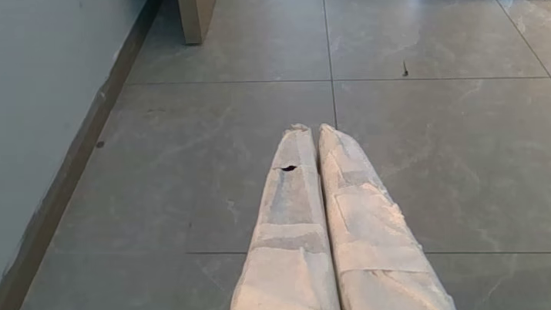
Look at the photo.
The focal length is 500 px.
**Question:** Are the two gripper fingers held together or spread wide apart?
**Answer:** The two gripper fingers are held close together.

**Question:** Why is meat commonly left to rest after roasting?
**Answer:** Resting allows the meat to retain more of its juices when it is carved.

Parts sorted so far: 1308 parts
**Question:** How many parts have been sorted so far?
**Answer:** A total of 1308 parts have been sorted so far.

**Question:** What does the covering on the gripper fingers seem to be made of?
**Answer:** Tape or a similar wrapping material

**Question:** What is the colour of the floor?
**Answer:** Grey

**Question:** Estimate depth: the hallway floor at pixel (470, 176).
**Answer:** about 3.7 ft

